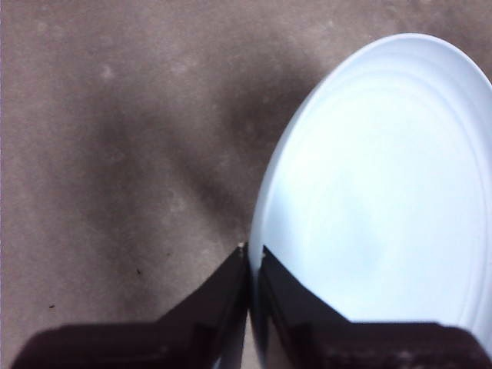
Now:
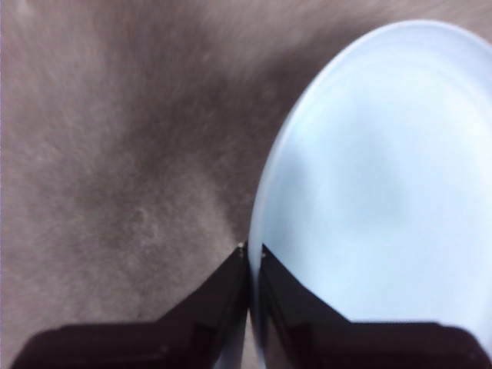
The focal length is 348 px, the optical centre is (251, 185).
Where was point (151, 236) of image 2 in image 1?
[177, 206]
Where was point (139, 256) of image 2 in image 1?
[169, 219]
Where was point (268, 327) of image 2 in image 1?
on the gripper
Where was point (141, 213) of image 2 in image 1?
[171, 192]
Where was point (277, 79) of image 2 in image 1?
[256, 119]
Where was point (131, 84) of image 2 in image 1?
[168, 116]
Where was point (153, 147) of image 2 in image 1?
[180, 154]
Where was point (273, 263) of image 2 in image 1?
on the gripper
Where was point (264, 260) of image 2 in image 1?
on the gripper
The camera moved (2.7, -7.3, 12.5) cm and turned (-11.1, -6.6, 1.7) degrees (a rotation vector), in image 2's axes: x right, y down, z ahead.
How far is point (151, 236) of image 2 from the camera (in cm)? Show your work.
In image 1: (177, 206)
Lens distortion: small
Without the rotation = (177, 206) rotated by (11.1, 6.6, -1.7) degrees = (217, 140)
Parallax in y = 140 - 236 = -96 px
Pixels from centre = 140 - 185 = -45 px
Depth = (focal length · move down - pixels from centre · move ahead) / parallax = (348 · (-7.3) - (-45) · 12.5) / (-96) = (-2540.4 - (-562.5)) / (-96) = -1977.9 / (-96) = 20.6 cm
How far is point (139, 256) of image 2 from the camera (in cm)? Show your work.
In image 1: (169, 219)
Lens distortion: small
Without the rotation = (169, 219) rotated by (11.1, 6.6, -1.7) degrees = (211, 153)
Parallax in y = 153 - 256 = -103 px
Pixels from centre = 153 - 185 = -32 px
Depth = (focal length · move down - pixels from centre · move ahead) / parallax = (348 · (-7.3) - (-32) · 12.5) / (-103) = (-2540.4 - (-400)) / (-103) = -2140.4 / (-103) = 20.8 cm
